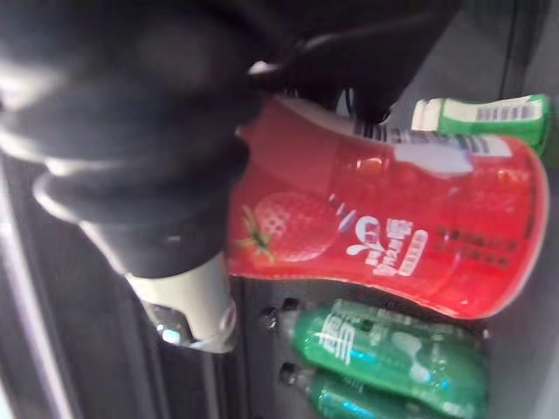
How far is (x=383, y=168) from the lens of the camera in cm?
7.5

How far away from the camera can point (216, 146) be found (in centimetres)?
5.3

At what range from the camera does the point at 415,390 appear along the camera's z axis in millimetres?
216

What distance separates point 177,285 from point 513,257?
8.9 centimetres

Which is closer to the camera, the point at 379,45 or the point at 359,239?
the point at 379,45

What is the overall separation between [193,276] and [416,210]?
0.208 feet

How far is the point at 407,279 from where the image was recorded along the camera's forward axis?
8.4 cm

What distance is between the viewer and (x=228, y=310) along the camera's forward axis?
0.081m

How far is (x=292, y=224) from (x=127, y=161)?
1.84 inches

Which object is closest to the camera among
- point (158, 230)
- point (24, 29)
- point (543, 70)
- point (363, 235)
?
point (24, 29)

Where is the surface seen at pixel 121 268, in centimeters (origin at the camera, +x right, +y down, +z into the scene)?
(-3.7, 1.2, 6.5)

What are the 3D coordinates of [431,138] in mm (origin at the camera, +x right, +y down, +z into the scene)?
(47, -24, 78)

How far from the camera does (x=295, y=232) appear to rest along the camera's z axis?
0.261ft

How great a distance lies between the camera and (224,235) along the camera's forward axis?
0.226 feet

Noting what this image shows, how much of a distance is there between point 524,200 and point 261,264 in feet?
0.239

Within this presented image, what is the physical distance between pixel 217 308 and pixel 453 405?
236 mm

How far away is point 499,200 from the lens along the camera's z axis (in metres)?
0.070

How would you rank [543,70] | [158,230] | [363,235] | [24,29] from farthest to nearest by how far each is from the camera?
[543,70] > [363,235] > [158,230] > [24,29]

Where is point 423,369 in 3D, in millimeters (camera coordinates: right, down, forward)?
(124, 123, 217)

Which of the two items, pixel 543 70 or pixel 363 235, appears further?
pixel 543 70

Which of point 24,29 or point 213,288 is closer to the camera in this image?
point 24,29

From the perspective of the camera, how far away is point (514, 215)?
0.227ft
